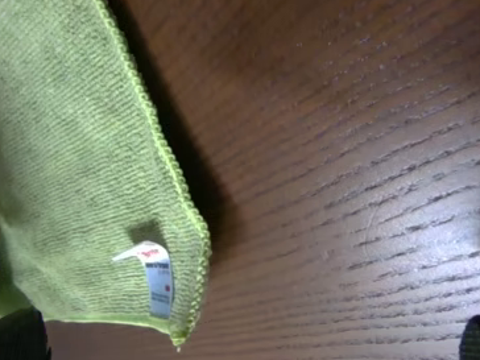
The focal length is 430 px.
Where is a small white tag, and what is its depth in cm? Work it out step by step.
Position in the image: (150, 252)
Edges: (133, 246), (172, 301)
Apparent span = √((172 − 133)² + (301 − 246)²) = 67 px
Real span ≈ 2.8 cm
Distance = focal length × real span / apparent span = 430 × 2.8 / 67 = 18.0 cm
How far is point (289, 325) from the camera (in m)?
0.156
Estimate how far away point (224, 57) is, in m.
0.122
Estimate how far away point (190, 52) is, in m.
0.127
